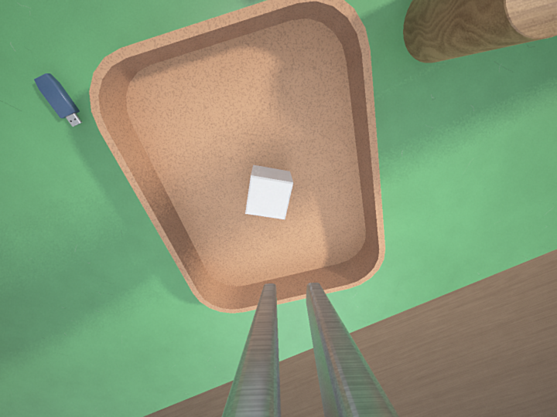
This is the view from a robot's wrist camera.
[request] How far is the spot at pixel (336, 117) from me, looking through this camera (cm)? A rough figure will do. Return JSON.
[reply] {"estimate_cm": 18}
[request] Estimate the camera's range to the block at pixel (269, 192). (in cm) A rough figure will do. Return JSON.
[reply] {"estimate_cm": 17}
[request] Depth of the tray at pixel (239, 119) from the viewer (cm)? A rough figure will do. Return JSON.
[reply] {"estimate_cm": 17}
[request] Need the farther of the cylinder at pixel (474, 26) and the plug at pixel (58, 98) from the camera. Return JSON.
[reply] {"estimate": "plug"}
[request] Let me know the depth of the spot at pixel (95, 21). (in cm) A rough figure will do. Return JSON.
[reply] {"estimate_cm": 15}
[request] For this image, determine the depth of the spot at pixel (294, 165). (in cm) A rough figure will do. Return JSON.
[reply] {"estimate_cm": 19}
